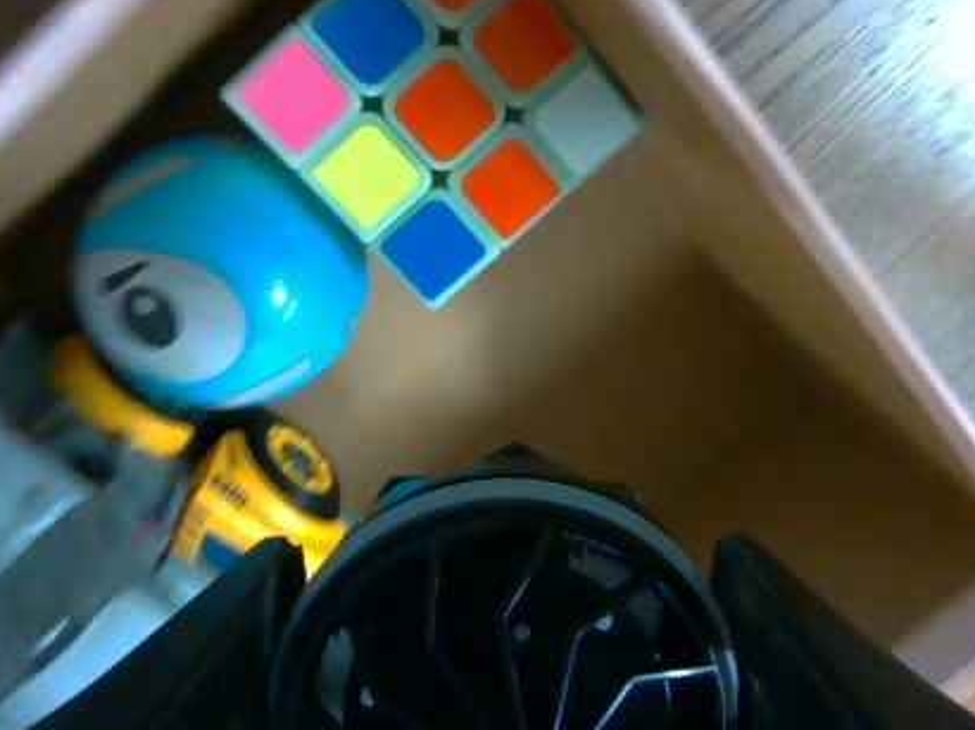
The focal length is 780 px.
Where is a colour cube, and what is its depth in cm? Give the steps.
Pixel: (433, 101)
Opposite edges: (325, 201), (550, 3)
Apparent size = √((550 − 325)² + (201 − 3)²) = 300 px
Real size ≈ 5.6 cm
Depth = focal length × real size ÷ apparent size = 780 × 5.6 ÷ 300 = 14.6 cm
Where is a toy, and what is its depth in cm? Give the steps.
Pixel: (217, 265)
Opposite edges: (114, 177), (306, 381)
Apparent size = √((306 − 114)² + (381 − 177)²) = 280 px
Real size ≈ 5.5 cm
Depth = focal length × real size ÷ apparent size = 780 × 5.5 ÷ 280 = 15.3 cm
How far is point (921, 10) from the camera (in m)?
0.21
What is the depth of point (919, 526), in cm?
17.7
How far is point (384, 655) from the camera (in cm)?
8.0
